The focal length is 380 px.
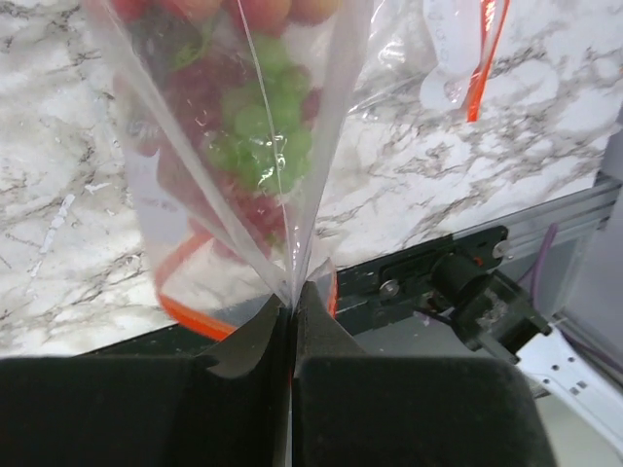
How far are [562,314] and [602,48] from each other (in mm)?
497

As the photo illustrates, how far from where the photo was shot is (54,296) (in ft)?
1.161

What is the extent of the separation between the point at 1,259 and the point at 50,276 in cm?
3.8

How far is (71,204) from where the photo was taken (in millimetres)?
316

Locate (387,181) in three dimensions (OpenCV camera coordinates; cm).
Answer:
(8.0, -6.3, 42.0)

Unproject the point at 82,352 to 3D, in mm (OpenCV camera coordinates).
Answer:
(-246, 120, 399)

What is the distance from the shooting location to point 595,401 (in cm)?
38.7

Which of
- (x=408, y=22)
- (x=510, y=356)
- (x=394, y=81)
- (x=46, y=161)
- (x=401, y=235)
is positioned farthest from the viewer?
(x=401, y=235)

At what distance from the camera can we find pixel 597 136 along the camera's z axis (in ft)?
1.652

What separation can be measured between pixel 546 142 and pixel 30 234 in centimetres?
56.6

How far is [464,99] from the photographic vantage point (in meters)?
0.394

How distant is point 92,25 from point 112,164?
10.1 centimetres

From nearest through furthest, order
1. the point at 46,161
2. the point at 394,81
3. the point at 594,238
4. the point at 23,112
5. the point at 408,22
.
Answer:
the point at 23,112
the point at 46,161
the point at 408,22
the point at 394,81
the point at 594,238

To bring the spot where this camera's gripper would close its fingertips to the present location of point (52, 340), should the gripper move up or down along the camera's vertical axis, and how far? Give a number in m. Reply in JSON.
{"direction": "down", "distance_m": 0.083}

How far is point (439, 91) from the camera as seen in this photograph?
363 millimetres

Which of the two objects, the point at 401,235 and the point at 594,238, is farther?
the point at 594,238

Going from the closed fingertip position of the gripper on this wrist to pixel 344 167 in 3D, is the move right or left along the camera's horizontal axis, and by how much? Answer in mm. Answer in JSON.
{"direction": "right", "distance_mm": 37}

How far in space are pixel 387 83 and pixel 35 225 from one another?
1.095 feet

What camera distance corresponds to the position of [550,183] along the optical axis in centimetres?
52.0

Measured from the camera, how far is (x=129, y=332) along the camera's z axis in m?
0.406

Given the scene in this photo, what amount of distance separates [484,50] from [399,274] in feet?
0.888

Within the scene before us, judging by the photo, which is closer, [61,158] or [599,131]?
[61,158]

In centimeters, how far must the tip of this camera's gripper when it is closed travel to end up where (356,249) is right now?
31.5

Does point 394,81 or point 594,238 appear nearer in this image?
point 394,81

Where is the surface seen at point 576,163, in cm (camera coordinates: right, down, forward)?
(35.9, -10.3, 51.8)

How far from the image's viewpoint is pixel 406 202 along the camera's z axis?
1.466 feet

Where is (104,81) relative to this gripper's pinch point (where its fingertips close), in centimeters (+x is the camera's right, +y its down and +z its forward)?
(-14.8, -13.5, 13.0)
